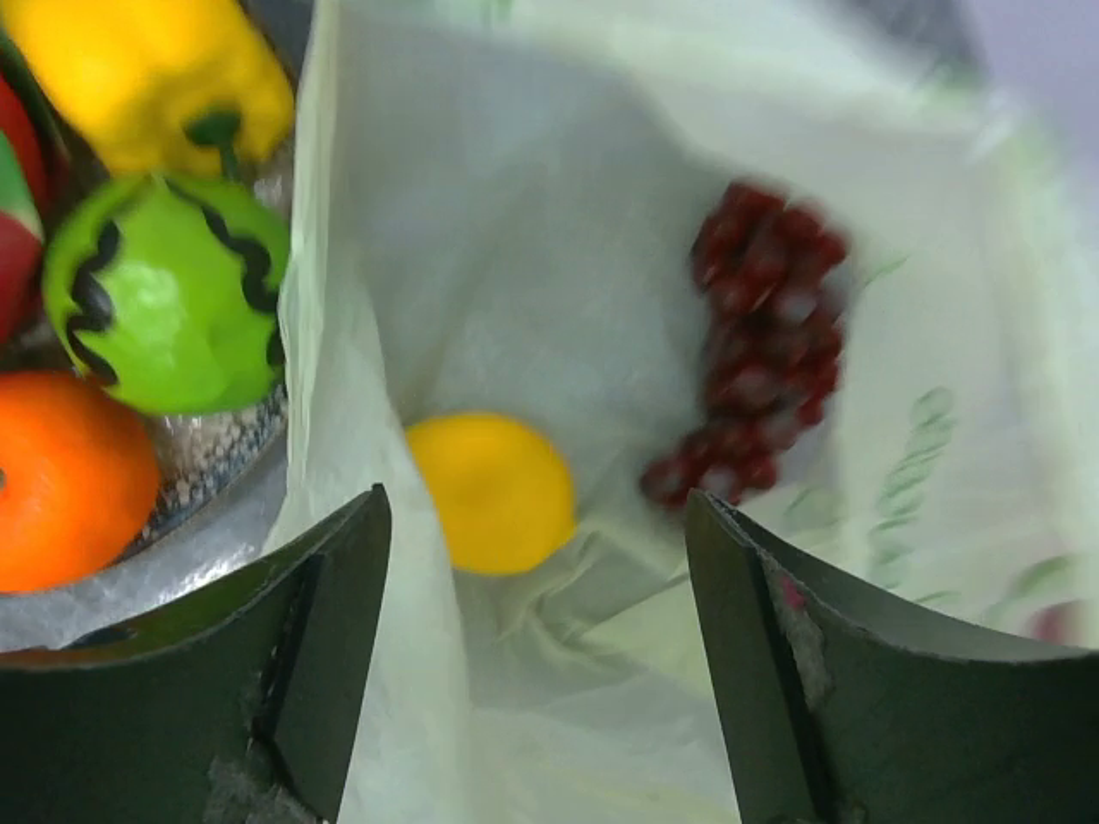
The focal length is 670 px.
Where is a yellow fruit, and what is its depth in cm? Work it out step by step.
Position in the image: (495, 490)
Opposite edges: (472, 413), (530, 569)
Span in pixels = √((530 - 472)² + (569 - 413)²) = 166 px
Real span ≈ 7.0 cm
Depth = focal length · real span / span in pixels = 670 · 7.0 / 166 = 28.3 cm
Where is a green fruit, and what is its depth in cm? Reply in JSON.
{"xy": [162, 318], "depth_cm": 19.8}
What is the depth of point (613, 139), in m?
0.332
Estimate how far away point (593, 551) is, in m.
0.345
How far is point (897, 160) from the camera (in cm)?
38.2
